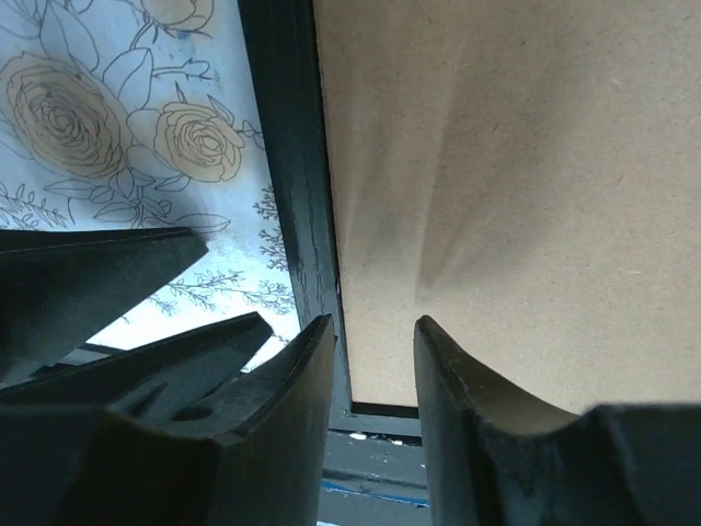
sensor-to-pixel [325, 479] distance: 0.278m
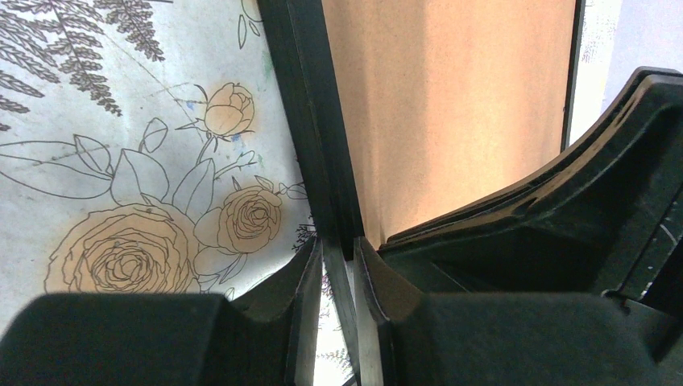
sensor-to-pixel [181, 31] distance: 0.099m
